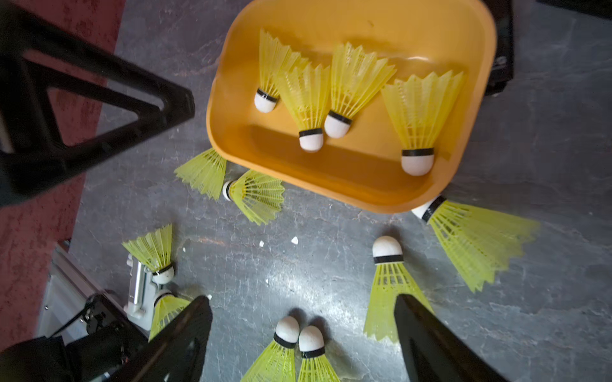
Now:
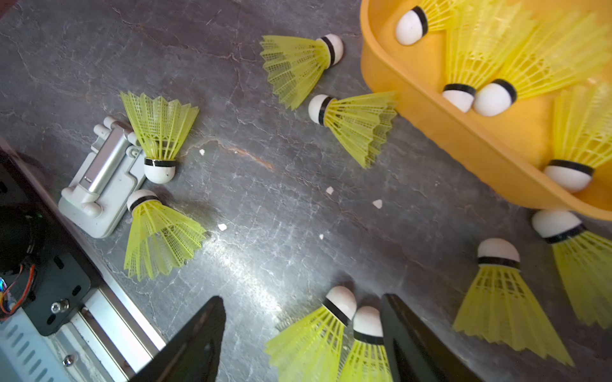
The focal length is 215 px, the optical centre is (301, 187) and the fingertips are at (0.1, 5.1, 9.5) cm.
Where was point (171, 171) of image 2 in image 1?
[169, 272]
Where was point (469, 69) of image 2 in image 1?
[305, 118]
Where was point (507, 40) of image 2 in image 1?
[312, 88]
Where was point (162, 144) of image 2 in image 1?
[162, 256]
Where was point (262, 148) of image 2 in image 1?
[214, 231]
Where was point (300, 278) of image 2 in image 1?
[264, 317]
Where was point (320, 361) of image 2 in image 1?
out of view
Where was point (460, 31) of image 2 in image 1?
[285, 96]
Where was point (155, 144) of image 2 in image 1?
[159, 258]
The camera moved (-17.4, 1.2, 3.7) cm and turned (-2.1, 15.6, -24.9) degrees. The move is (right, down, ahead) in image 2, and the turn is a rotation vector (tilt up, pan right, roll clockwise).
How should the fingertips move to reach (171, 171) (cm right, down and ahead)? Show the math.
In image 1: (169, 272)
Lens distortion: small
With the camera's turn undone = (169, 272) rotated by (2.1, -15.6, 24.9) degrees = (41, 191)
Disparity in x = 41 − 171 = -130 px
Pixels from centre = 41 − 301 = -260 px
Depth = (focal length × move right − pixels from centre × move ahead) / disparity = (215 × (-17.4) − (-260) × 3.7) / (-130) = (-3741 − (-962)) / (-130) = -2779 / (-130) = 21.4 cm
Right of the camera ≈ -13.0 cm
Down from the camera ≈ -1.4 cm
From the fingertips = (right, down, depth) − fingertips = (-13.0, -1.4, 21.4) − (0.1, 5.1, 9.5) = (-13.1, -6.5, 11.9) cm
Between the fingers? no
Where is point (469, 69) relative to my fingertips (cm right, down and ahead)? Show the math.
In image 1: (305, 118)
Lens distortion: small
With the camera's turn undone = (305, 118) rotated by (2.1, -15.6, 24.9) degrees = (279, 104)
Disparity in x = 279 − 469 = -190 px
Pixels from centre = 279 − 301 = -22 px
Depth = (focal length × move right − pixels from centre × move ahead) / disparity = (215 × (-17.4) − (-22) × 3.7) / (-190) = (-3741 − (-81.4)) / (-190) = -3659.6 / (-190) = 19.3 cm
Right of the camera ≈ 15.1 cm
Down from the camera ≈ -9.9 cm
From the fingertips = (right, down, depth) − fingertips = (15.1, -9.9, 19.3) − (0.1, 5.1, 9.5) = (15.0, -15.0, 9.8) cm
Between the fingers? no
